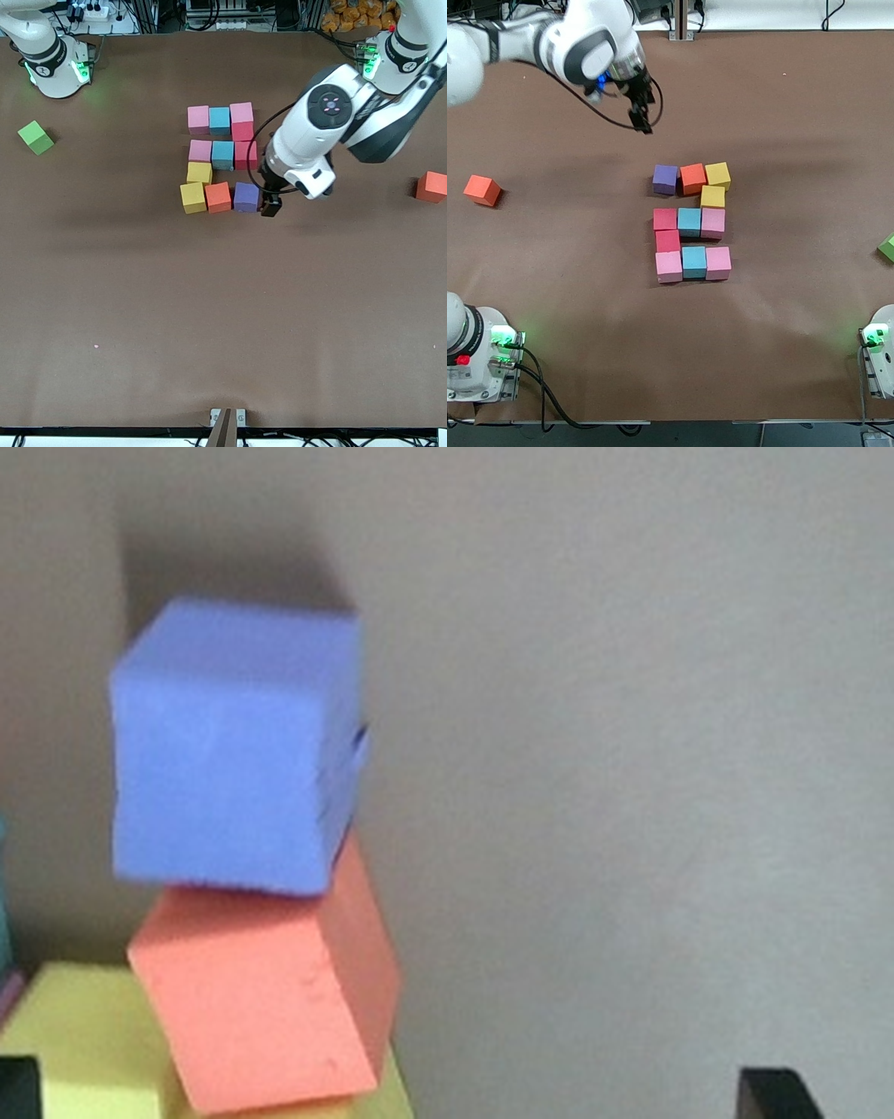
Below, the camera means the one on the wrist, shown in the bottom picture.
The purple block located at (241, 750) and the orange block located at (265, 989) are 73 millimeters apart.
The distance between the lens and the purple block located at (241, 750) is 310 millimeters.
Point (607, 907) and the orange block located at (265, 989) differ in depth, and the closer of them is the orange block located at (265, 989).
